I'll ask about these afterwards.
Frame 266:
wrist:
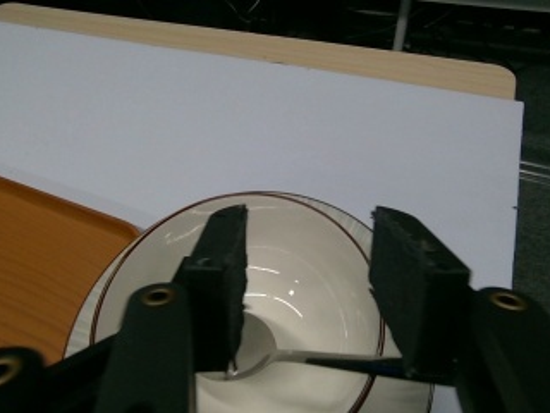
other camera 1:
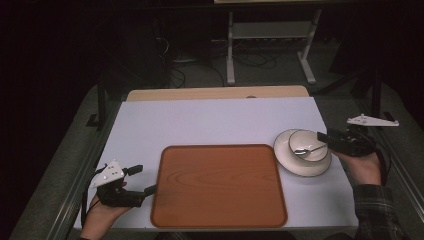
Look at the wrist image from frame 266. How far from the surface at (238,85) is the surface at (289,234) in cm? The distance is about 23.8 cm.
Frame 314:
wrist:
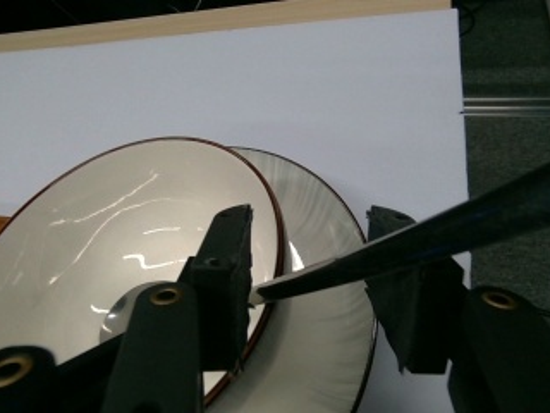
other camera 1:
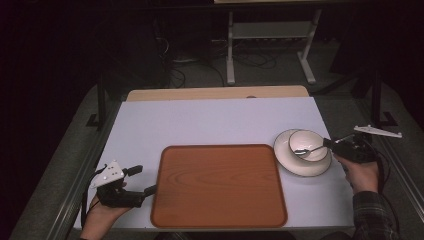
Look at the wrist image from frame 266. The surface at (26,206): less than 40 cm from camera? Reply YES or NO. YES
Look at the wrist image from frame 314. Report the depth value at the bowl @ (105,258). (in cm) 16.0 cm.
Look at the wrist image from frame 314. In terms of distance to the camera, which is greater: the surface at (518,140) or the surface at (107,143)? The surface at (518,140), I'd say.
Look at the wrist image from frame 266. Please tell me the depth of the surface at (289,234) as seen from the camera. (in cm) About 18.1 cm from the camera.
